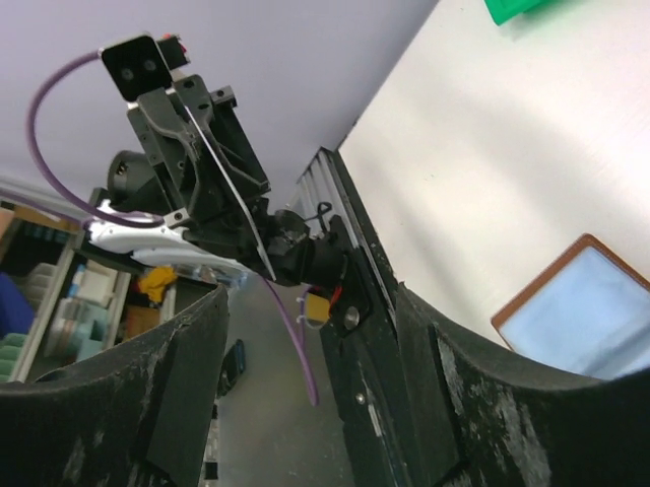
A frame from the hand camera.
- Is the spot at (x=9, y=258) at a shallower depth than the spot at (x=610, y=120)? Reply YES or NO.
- NO.
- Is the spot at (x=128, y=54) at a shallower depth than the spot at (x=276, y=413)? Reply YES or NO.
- YES.
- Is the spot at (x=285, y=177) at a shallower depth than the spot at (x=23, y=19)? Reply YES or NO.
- NO.
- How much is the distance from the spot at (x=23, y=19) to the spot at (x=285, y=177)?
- 45.9 centimetres.
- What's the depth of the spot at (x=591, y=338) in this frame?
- 26.9 centimetres.
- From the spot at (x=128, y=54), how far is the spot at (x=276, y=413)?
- 52.7 centimetres.
